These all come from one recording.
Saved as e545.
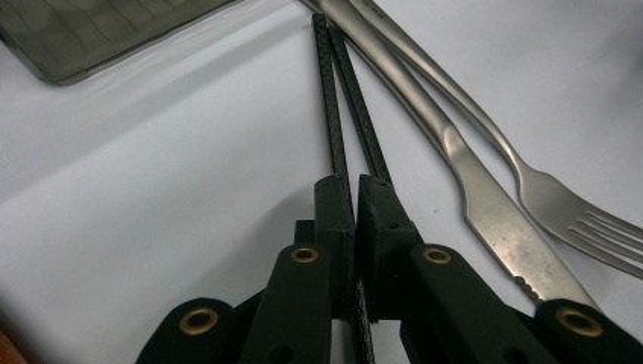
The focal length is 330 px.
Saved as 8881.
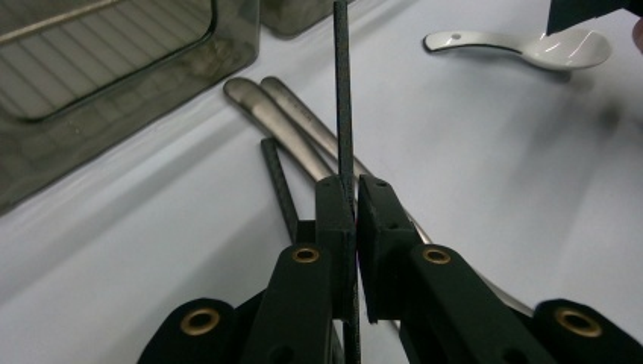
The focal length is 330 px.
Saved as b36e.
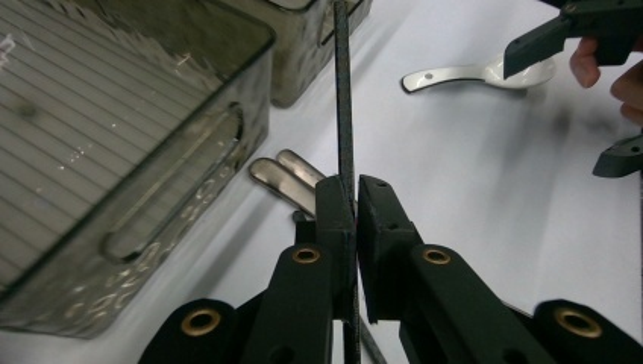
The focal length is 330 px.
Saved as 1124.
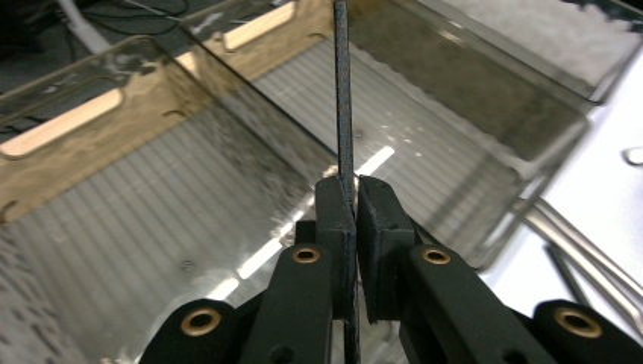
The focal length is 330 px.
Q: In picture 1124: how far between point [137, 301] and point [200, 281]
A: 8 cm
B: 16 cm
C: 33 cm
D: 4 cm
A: D
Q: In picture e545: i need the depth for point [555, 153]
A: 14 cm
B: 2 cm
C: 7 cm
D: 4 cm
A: A
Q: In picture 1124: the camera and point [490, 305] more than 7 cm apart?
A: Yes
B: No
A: B
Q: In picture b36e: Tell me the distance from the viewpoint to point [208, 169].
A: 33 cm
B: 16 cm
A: B
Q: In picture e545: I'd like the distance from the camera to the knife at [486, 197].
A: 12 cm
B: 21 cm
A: A
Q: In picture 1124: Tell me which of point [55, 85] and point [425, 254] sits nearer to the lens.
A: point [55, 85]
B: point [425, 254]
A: B
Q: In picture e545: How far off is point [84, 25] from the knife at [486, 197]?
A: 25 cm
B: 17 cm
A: B
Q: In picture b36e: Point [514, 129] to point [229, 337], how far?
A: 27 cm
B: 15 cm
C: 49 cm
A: A
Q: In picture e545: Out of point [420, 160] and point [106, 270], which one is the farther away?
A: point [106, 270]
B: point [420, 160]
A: B
